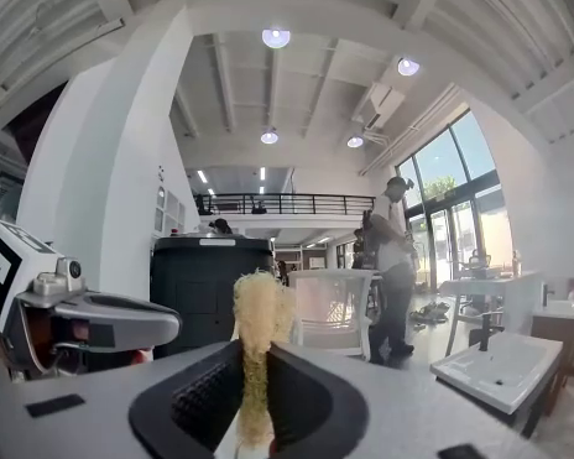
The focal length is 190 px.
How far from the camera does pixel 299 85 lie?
4768 millimetres

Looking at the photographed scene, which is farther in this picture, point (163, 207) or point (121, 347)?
point (163, 207)

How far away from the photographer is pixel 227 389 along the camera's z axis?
7.2 centimetres

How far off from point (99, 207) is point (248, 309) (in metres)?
0.511

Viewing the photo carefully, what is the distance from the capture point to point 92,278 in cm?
28.6

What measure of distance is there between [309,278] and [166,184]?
83.11 inches

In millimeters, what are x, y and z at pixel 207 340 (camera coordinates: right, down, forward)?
(-291, 421, 583)

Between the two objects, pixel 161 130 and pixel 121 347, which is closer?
pixel 121 347

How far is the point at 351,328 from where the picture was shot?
38.51 inches

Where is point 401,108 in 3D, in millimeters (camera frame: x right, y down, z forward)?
(3416, -3523, 4673)

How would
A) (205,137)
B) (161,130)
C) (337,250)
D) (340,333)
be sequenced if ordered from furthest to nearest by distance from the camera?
(337,250) → (205,137) → (340,333) → (161,130)

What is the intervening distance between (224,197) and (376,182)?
5.848m

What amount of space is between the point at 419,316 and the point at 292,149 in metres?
6.066

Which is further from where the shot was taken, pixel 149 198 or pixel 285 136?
pixel 285 136

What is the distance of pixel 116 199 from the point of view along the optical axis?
37.4cm

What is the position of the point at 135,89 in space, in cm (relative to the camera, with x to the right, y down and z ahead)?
(-46.6, -47.8, 40.9)

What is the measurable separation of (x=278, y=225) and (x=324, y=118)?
12.944 ft

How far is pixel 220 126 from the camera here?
5.833 m

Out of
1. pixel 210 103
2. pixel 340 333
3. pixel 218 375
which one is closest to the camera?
pixel 218 375

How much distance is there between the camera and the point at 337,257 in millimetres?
7156

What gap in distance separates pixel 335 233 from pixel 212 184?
4983 millimetres

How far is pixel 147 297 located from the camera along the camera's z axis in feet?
1.643

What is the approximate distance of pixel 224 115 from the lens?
5454 millimetres
